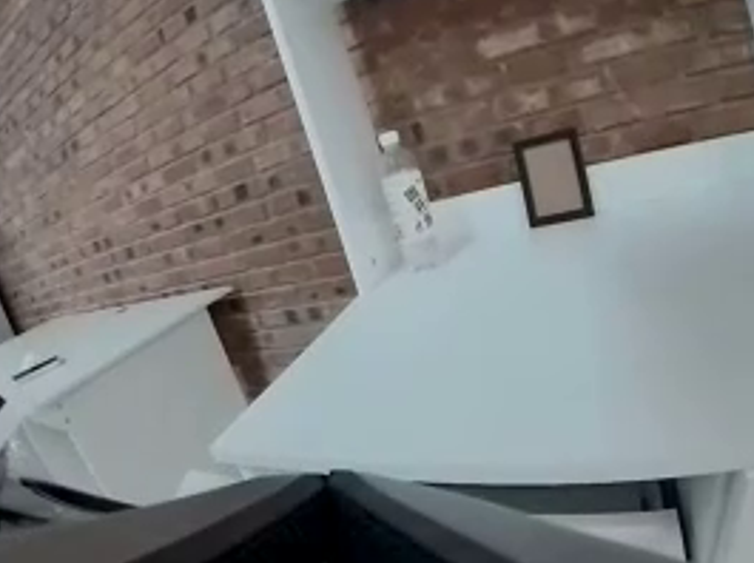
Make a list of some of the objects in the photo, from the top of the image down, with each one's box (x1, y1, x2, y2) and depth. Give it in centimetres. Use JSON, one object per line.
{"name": "small dark picture frame", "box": [512, 131, 595, 227], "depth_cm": 66.3}
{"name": "white bottle", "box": [378, 131, 438, 267], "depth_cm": 63.5}

